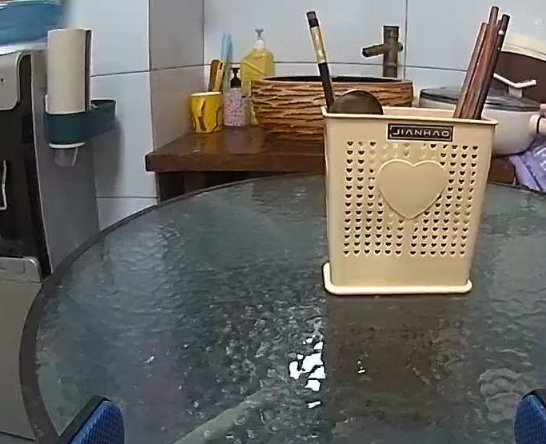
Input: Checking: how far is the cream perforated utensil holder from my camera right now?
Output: Roughly 0.390 metres.
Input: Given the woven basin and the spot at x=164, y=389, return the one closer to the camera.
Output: The spot at x=164, y=389.
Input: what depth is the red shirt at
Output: I can't find the red shirt in this picture.
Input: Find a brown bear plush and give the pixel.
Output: I don't see any brown bear plush in this image.
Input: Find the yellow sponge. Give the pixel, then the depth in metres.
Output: I can't find the yellow sponge in this picture.
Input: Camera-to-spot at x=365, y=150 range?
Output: Roughly 0.372 metres.
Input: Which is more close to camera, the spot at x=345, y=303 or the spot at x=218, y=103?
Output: The spot at x=345, y=303.
